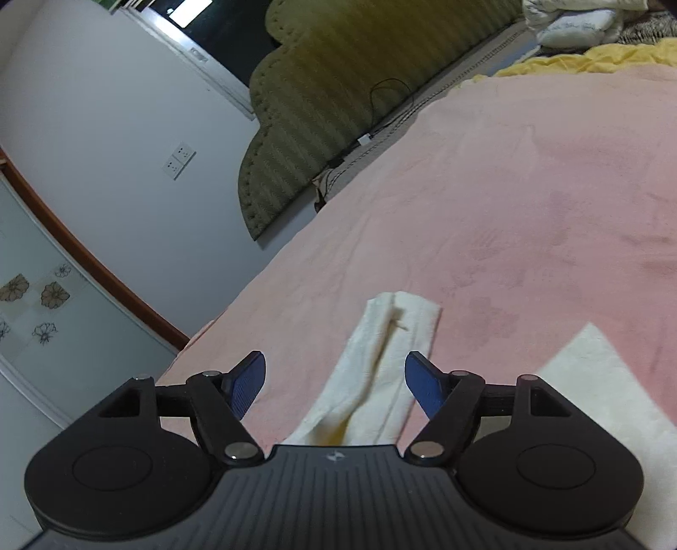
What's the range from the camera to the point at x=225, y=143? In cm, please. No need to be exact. ~110 centimetres.
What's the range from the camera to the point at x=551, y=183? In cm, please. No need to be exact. ~17 centimetres.
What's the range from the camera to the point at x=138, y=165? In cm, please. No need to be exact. ~109 centimetres.
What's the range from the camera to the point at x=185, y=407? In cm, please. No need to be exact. ~7 centimetres.
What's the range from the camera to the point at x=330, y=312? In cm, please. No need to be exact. ~29 centimetres.
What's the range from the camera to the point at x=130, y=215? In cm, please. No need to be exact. ~117 centimetres.
